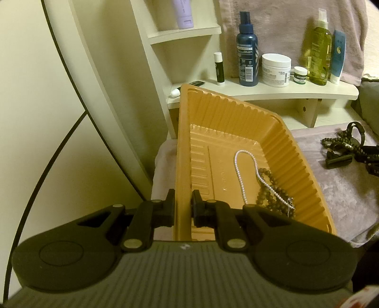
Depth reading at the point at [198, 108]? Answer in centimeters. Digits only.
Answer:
29.2
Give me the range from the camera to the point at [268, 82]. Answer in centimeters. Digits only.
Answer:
31.4
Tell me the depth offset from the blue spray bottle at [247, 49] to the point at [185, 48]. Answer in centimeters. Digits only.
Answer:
6.1
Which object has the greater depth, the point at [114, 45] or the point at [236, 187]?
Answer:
point at [114, 45]
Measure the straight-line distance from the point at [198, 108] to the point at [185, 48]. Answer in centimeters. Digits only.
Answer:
15.3
